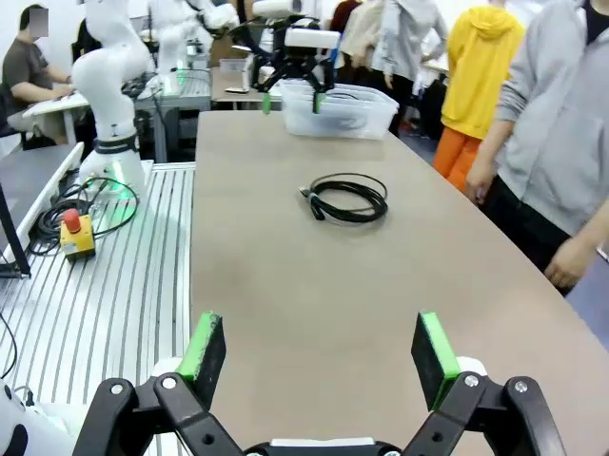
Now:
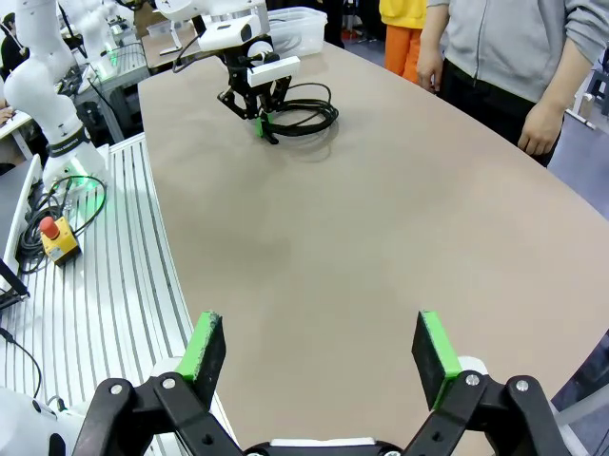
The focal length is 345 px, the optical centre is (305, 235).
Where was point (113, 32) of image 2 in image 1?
[187, 52]
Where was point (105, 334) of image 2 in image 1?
[94, 345]
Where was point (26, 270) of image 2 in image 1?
[34, 250]
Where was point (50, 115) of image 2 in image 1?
[108, 111]
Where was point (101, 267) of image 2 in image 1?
[111, 278]
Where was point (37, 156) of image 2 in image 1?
[81, 144]
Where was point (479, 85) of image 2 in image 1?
[523, 208]
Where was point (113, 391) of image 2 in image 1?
on the gripper
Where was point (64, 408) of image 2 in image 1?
[31, 402]
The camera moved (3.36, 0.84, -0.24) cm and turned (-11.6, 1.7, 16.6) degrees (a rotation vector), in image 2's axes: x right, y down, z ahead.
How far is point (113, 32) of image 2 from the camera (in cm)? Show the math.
Match in image 1: (187, 52)
Lens distortion: too large to triangulate
Estimated depth ~ 270.4 cm
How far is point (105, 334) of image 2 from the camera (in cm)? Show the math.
Match in image 1: (94, 345)
Lens distortion: too large to triangulate
Estimated depth ~ 51.6 cm
